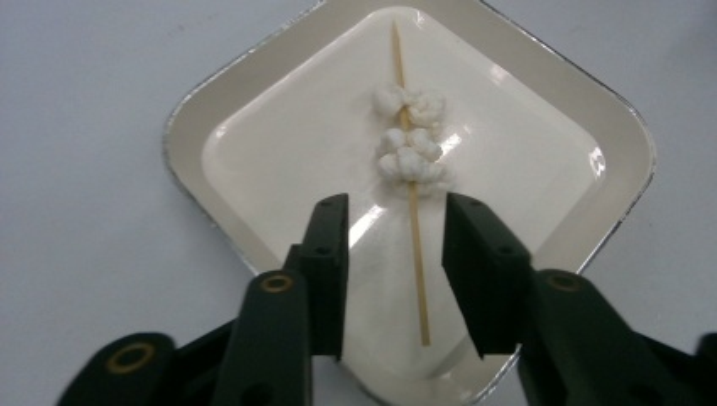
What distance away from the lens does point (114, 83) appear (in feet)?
0.545

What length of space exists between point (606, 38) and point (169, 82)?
21.5 cm

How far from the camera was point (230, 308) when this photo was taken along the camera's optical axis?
0.133 meters

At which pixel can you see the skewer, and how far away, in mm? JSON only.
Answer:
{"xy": [411, 185], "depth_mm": 148}

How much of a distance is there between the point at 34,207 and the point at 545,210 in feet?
0.669

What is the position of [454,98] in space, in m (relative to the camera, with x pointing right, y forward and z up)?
(0.043, 0.165, 0.047)

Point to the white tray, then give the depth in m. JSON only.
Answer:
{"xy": [254, 102], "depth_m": 0.161}

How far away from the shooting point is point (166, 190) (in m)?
0.149

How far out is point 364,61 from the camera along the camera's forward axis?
172 mm

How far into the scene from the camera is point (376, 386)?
111mm

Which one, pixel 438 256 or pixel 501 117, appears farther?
pixel 501 117

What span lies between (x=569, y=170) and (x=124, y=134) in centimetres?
19.1

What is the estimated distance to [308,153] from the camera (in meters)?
0.154

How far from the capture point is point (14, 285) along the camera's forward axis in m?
0.134

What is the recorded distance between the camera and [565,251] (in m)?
0.139

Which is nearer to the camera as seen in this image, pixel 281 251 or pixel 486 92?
pixel 281 251

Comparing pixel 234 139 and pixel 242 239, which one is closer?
pixel 242 239

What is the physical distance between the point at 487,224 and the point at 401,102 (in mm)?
90

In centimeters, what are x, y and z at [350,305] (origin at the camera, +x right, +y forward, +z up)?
(-0.3, 13.3, -3.7)
